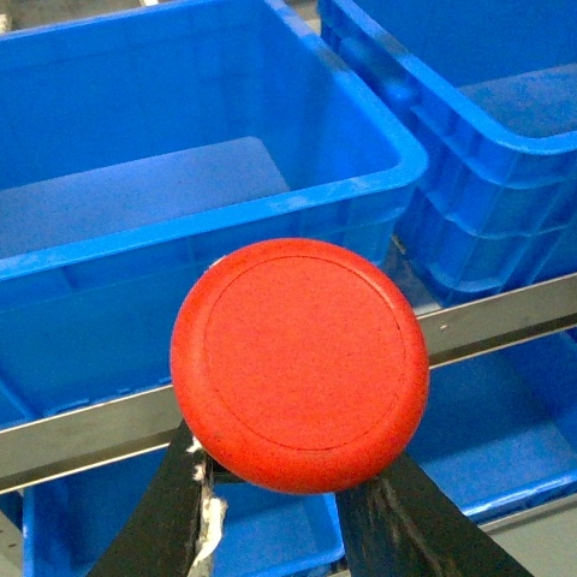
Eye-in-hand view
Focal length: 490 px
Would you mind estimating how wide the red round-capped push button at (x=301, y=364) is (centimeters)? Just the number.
3.5
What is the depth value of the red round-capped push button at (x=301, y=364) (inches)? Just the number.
2.5
